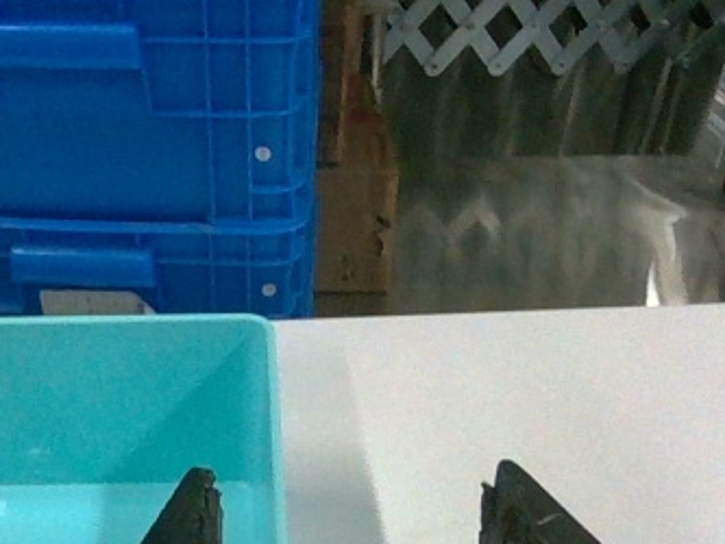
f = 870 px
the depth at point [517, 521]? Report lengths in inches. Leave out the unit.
3.6

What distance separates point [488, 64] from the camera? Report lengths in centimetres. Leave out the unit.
154.2

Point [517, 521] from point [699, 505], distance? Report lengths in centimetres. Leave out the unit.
42.9

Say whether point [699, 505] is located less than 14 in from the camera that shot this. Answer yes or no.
No.

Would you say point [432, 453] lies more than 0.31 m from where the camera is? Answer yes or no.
Yes.

